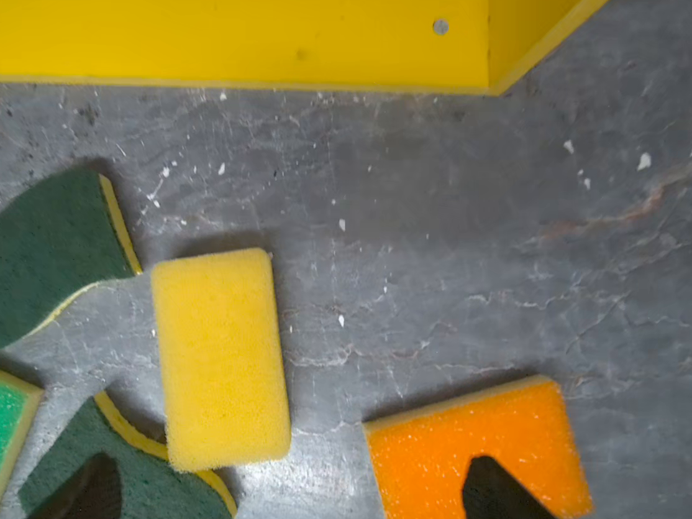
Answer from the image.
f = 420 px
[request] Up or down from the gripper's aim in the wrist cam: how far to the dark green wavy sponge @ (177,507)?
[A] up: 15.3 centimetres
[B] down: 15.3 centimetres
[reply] B
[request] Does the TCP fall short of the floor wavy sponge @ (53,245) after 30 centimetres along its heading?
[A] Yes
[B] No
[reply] B
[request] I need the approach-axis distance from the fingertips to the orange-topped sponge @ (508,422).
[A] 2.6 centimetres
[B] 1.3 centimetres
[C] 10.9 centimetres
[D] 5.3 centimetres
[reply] C
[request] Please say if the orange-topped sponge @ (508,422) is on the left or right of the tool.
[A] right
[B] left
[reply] A
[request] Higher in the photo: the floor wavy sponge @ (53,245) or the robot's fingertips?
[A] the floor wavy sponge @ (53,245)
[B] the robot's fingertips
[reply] A
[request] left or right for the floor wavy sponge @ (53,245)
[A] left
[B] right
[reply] A
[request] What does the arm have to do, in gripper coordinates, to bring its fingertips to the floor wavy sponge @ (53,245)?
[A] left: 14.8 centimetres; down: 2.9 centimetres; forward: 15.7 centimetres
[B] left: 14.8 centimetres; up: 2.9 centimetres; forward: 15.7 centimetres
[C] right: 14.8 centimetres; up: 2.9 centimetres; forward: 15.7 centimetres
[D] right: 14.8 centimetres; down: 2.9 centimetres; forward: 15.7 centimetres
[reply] A
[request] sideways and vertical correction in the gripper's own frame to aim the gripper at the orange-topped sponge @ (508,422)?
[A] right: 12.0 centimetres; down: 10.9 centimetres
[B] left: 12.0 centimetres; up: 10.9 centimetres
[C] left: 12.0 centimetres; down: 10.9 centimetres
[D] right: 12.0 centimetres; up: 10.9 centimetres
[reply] A
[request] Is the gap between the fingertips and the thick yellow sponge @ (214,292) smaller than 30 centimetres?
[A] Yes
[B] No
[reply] A
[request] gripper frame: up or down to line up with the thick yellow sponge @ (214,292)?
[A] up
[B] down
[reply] B
